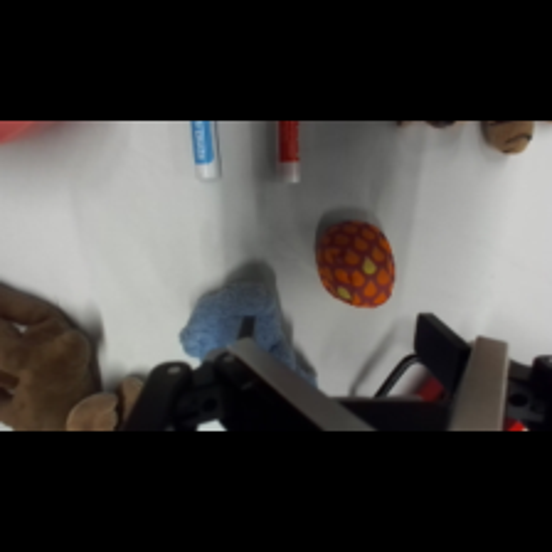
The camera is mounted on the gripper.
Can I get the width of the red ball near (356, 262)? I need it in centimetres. 5.6
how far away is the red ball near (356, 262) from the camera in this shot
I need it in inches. 8.4
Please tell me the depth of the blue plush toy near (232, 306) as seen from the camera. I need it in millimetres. 235
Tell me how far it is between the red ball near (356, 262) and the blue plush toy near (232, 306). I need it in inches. 3.9
